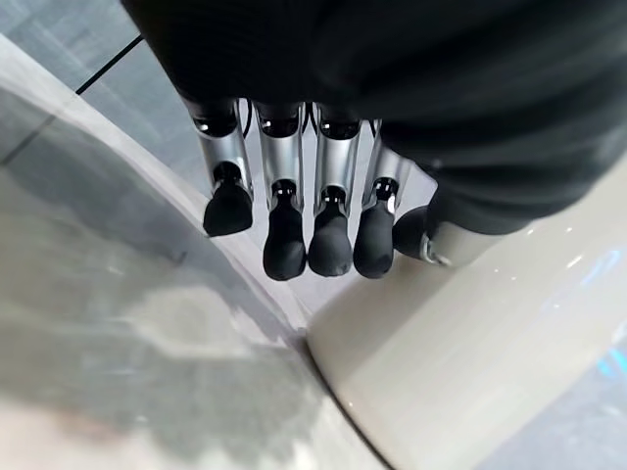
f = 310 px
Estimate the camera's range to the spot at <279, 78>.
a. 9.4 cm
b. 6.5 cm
b.
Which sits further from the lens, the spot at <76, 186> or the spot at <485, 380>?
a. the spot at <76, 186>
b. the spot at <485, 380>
b.
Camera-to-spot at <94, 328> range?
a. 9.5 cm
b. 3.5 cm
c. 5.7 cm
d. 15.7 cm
c.
